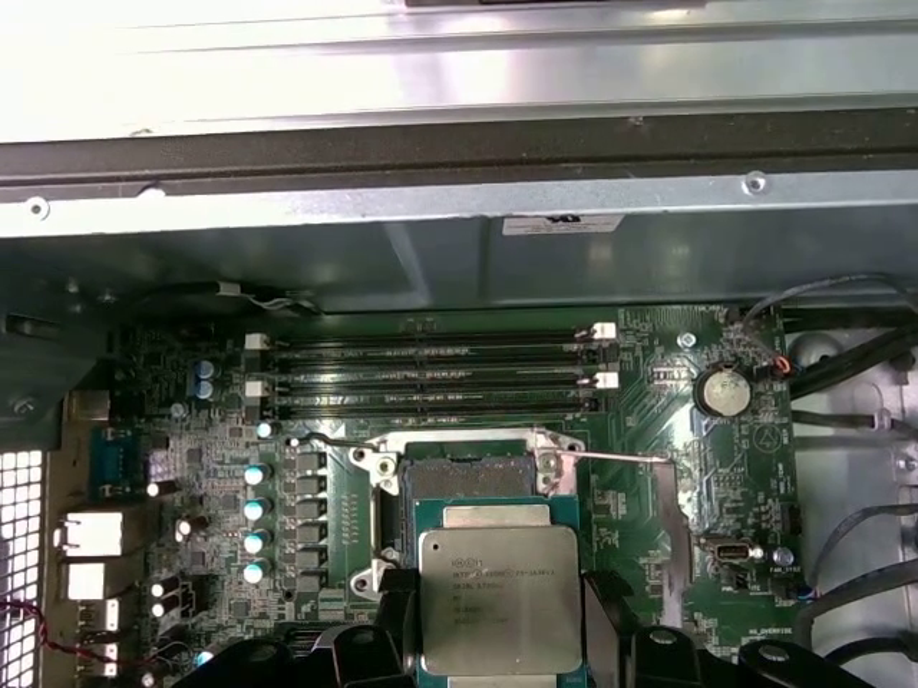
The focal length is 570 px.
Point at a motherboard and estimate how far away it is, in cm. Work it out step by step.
Location: (297, 452)
Endpoints: (97, 508), (793, 472)
Span in the image = sqrt((793 - 97)**2 + (508 - 472)**2) = 697 px
Actual span ~ 29.2 cm
Distance = focal length * actual span / span in the image = 570 * 29.2 / 697 = 23.9 cm
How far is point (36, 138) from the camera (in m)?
0.291
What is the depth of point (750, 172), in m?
0.106
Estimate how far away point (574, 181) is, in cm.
10.7
